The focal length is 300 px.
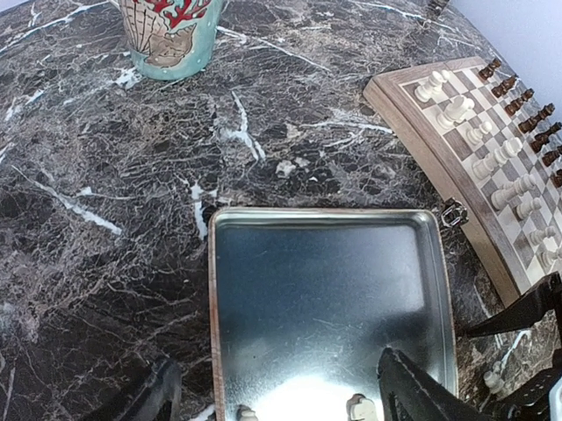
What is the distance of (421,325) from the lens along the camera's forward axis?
19.3 centimetres

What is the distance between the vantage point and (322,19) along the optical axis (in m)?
0.319

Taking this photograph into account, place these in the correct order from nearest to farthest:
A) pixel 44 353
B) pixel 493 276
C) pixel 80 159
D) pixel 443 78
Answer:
pixel 44 353 → pixel 80 159 → pixel 493 276 → pixel 443 78

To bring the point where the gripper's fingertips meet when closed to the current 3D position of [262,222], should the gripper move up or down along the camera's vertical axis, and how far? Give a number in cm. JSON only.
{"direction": "up", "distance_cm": 4.7}

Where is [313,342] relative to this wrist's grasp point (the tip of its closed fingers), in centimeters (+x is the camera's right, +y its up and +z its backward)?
(2.3, -2.8, -8.3)

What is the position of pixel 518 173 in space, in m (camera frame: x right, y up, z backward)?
(0.274, 0.043, -0.259)

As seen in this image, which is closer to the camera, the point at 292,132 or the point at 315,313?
the point at 315,313

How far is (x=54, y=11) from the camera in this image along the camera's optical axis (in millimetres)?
244

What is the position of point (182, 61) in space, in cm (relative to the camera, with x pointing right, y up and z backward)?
(-7.3, 12.0, -21.4)

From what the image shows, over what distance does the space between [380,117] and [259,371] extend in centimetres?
23.9

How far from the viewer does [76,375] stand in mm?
135

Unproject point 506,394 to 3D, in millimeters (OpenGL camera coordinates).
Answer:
(215, -169, -184)

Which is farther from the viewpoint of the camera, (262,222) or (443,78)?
(443,78)

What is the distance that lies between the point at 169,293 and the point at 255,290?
52 mm

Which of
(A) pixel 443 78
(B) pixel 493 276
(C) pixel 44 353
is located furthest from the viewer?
(A) pixel 443 78

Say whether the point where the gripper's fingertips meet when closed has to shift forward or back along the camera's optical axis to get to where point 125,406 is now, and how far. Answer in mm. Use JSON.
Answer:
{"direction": "back", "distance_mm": 32}

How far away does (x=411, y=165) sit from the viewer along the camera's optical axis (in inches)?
9.92

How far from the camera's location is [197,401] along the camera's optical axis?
0.485 feet

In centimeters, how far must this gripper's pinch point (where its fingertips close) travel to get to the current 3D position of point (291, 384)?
8.7

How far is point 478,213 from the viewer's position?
218 millimetres

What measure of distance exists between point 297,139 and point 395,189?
0.091 meters

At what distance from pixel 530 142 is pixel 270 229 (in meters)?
0.380

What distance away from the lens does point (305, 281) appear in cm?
18.9

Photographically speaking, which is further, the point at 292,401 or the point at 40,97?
the point at 40,97

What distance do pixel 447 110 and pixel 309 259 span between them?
0.189 m

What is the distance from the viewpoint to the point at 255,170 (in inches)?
8.43

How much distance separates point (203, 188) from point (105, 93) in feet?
0.412
